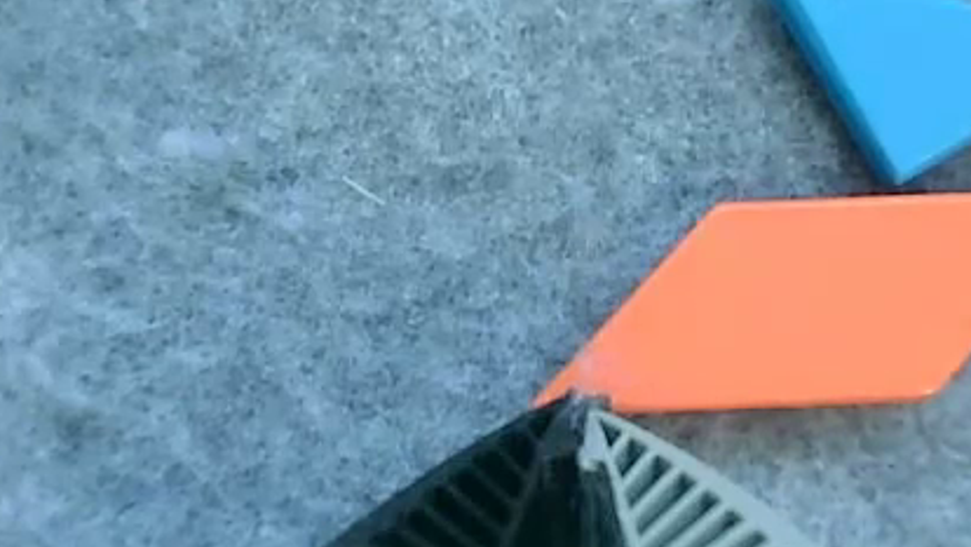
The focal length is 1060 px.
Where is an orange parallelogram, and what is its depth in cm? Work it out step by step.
Position in the image: (836, 304)
Edge pixels: (815, 197), (823, 404)
Size in the image = √((823 - 815)² + (404 - 197)²) = 207 px
Actual size ≈ 2.5 cm
Distance from the camera = focal length · actual size / size in the image = 1060 · 2.5 / 207 = 12.8 cm
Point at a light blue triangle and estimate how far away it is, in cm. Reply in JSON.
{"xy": [927, 69], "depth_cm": 13.0}
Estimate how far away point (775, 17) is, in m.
0.140
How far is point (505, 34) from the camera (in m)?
0.140
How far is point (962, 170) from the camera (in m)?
0.138
